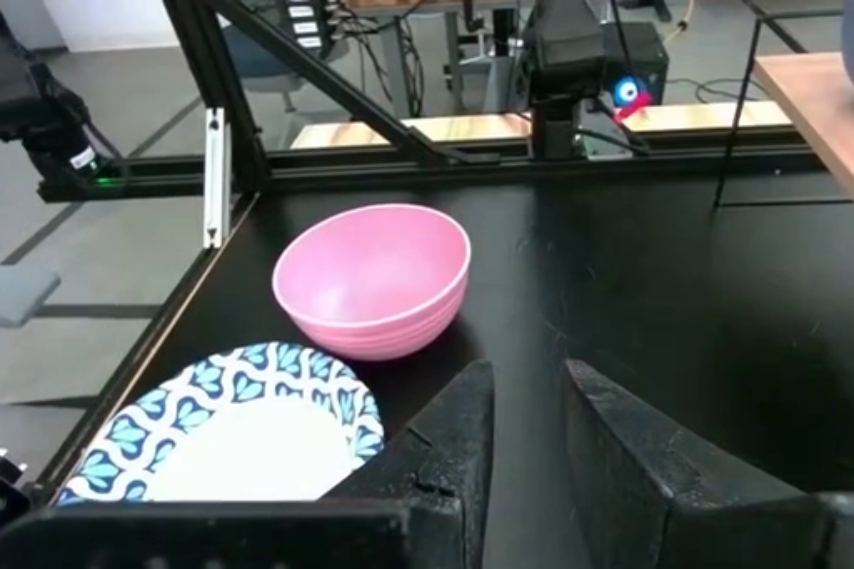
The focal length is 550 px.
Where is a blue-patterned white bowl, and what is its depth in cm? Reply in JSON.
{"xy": [276, 374], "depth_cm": 38.9}
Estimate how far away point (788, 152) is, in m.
0.598
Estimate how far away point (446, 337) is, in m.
0.444
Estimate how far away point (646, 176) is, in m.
0.607
